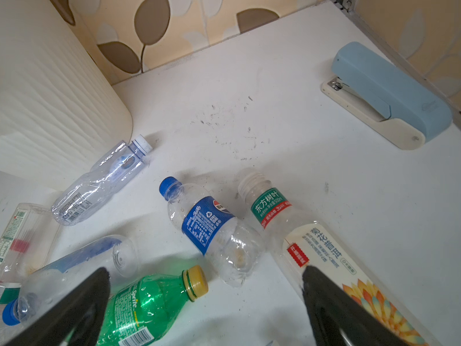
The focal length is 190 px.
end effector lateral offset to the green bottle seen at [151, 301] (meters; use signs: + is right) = -0.058
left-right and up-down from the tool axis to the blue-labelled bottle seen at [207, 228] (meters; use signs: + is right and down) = [0.003, 0.064]
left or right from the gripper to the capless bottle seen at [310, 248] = right
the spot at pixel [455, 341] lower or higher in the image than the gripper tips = lower
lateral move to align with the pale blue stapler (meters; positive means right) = 0.222
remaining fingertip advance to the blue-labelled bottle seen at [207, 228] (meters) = 0.104
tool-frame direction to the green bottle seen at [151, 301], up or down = down
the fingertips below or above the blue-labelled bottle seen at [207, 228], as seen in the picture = below
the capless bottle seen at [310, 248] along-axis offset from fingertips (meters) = 0.067
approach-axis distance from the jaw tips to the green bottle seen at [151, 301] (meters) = 0.063
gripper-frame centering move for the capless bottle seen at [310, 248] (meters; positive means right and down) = [0.096, 0.052]
